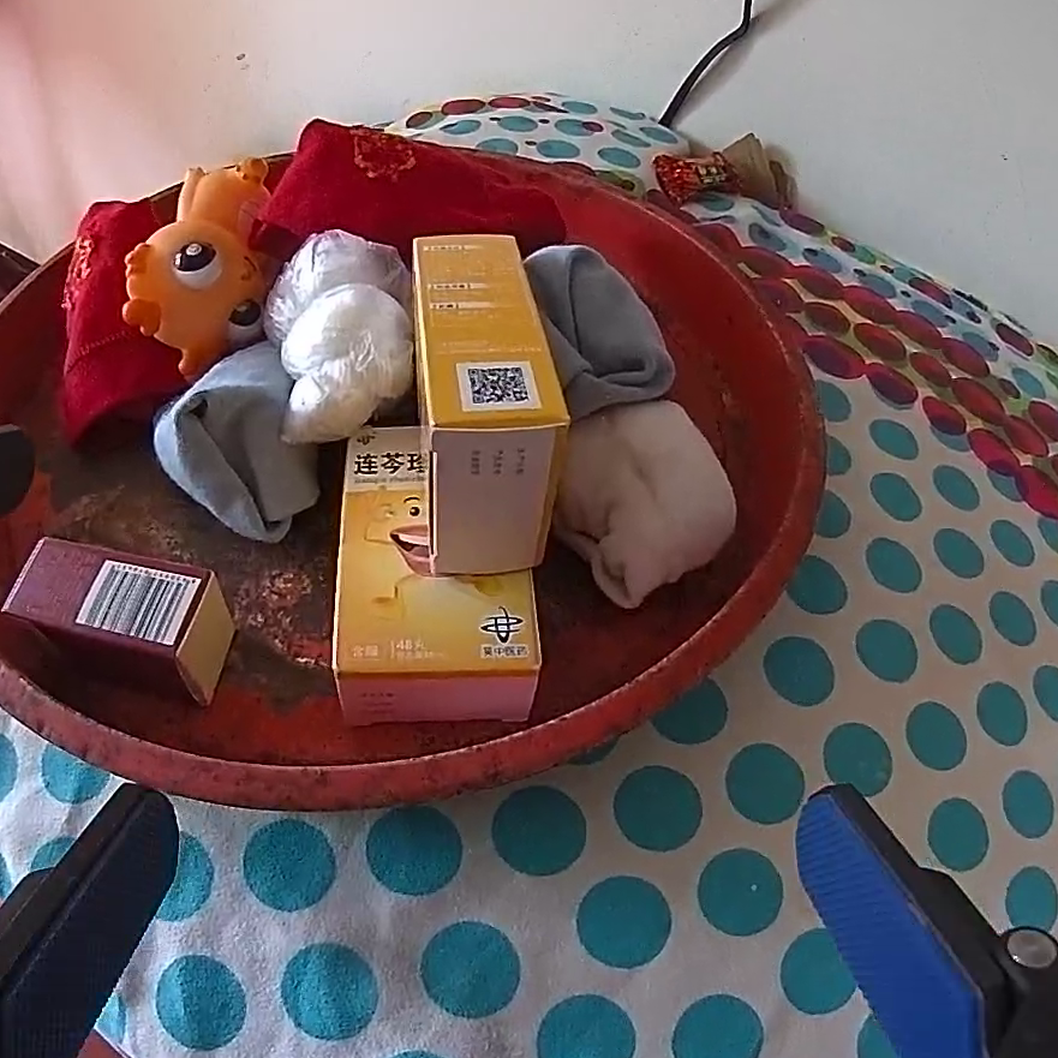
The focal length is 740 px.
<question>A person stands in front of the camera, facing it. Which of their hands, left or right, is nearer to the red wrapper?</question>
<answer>left</answer>
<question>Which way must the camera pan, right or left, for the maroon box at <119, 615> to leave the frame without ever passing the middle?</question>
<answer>right</answer>
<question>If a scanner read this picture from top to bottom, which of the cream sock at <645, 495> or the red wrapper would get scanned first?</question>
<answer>the red wrapper</answer>
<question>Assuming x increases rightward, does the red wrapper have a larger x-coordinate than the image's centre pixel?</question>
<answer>yes</answer>
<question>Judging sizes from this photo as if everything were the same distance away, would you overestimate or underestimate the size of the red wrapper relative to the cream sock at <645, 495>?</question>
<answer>underestimate</answer>
